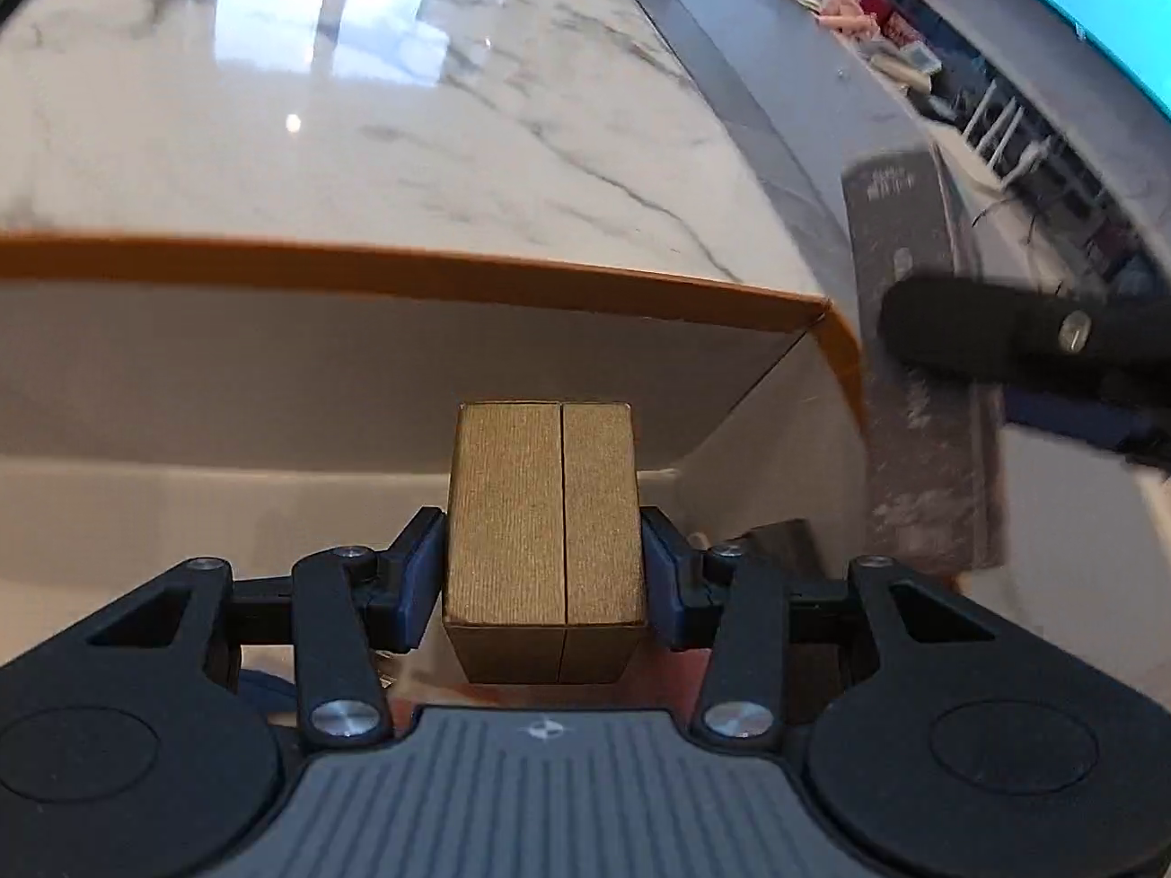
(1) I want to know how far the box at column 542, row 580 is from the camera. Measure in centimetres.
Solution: 12.6
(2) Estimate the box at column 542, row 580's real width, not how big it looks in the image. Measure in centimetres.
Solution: 3.8
